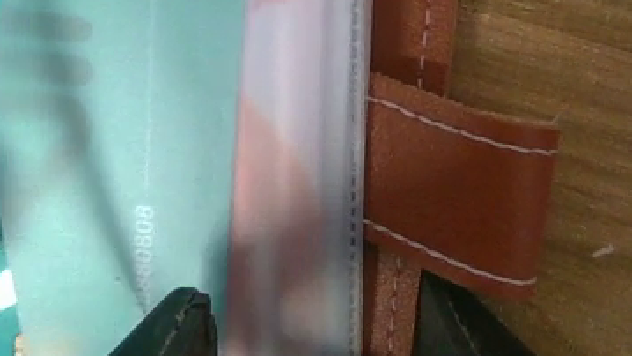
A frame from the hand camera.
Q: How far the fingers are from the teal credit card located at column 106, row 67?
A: 4.6 centimeters.
